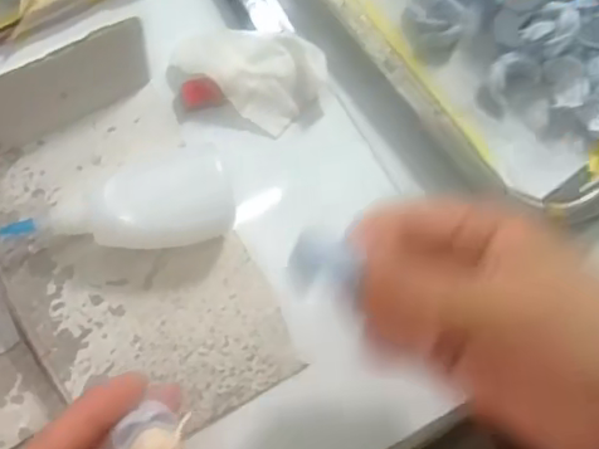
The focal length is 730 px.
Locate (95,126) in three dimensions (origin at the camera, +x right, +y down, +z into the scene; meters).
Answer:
(-0.099, -0.048, 0.339)

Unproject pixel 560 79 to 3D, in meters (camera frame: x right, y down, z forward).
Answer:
(0.122, -0.071, 0.395)

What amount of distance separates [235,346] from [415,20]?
18.9 centimetres

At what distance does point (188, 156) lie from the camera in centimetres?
34.9

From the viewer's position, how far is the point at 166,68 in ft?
1.201

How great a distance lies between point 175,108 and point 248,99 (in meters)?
0.036

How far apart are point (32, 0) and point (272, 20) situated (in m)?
0.123

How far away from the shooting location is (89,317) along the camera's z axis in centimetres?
32.2

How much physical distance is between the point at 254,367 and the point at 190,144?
0.366 ft

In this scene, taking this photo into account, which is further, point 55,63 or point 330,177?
point 330,177

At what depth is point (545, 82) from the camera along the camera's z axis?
395 millimetres

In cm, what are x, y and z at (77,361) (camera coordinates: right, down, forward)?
(-10.0, 6.2, 31.5)

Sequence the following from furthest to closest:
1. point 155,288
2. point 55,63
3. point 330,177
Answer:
point 330,177, point 155,288, point 55,63

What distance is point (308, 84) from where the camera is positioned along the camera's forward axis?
0.373 metres

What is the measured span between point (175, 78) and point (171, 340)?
5.16 inches

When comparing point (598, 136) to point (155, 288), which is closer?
point (155, 288)

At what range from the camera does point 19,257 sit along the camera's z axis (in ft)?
1.047

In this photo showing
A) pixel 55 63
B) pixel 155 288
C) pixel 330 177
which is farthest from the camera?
pixel 330 177

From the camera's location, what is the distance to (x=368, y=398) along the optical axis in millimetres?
349

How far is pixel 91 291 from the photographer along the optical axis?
32.5 centimetres

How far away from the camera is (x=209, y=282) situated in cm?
33.8

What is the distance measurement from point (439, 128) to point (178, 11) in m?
0.144

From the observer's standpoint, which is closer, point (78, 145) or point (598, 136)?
point (78, 145)
